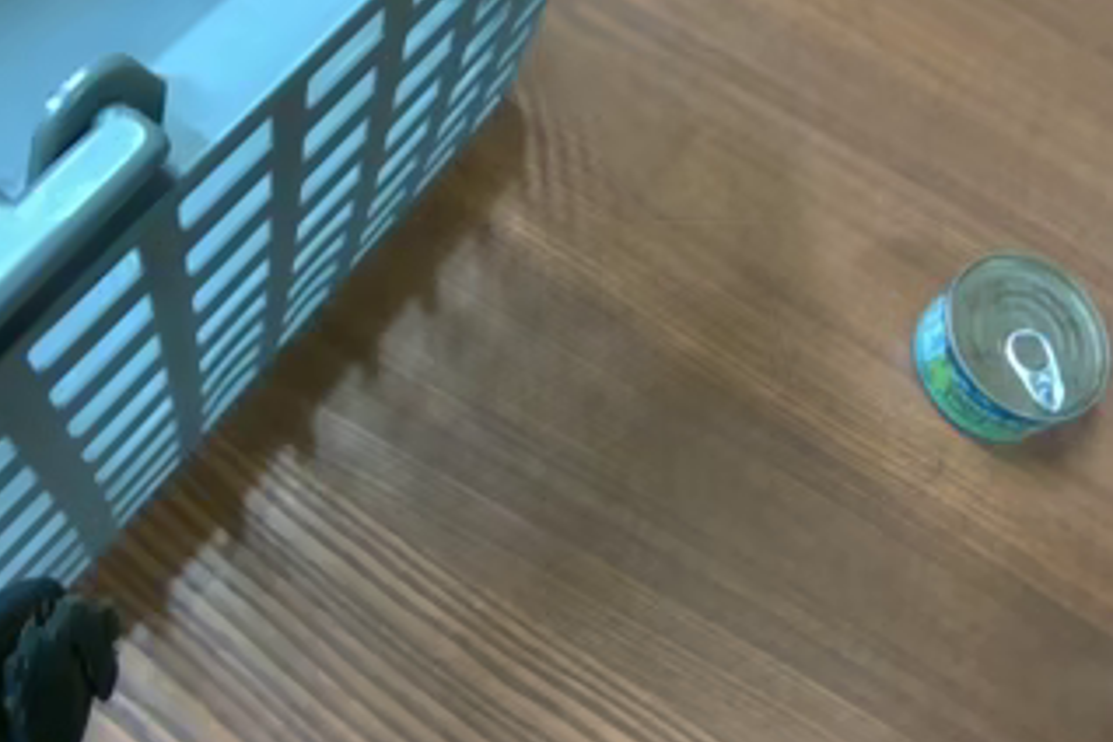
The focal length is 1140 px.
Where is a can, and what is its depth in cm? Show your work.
Location: (1013, 334)
Edge pixels: (921, 380), (1097, 311)
Size in the image = √((1097 - 921)² + (380 - 311)²) = 189 px
Actual size ≈ 8.3 cm
Depth = focal length × actual size / size in the image = 1140 × 8.3 / 189 = 50.1 cm
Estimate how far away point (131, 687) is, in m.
0.360
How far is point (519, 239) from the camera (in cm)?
46.8
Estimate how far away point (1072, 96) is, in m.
0.588
